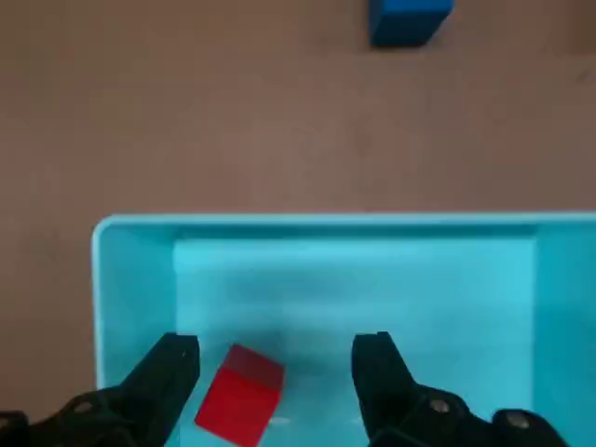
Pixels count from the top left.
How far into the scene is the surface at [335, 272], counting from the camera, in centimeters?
29.9
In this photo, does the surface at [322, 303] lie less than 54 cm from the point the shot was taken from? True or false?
True
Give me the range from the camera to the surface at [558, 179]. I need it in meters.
0.296
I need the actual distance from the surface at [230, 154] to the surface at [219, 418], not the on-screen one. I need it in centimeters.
20.1
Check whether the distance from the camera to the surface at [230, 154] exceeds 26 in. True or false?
False
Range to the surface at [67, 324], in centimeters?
30.3
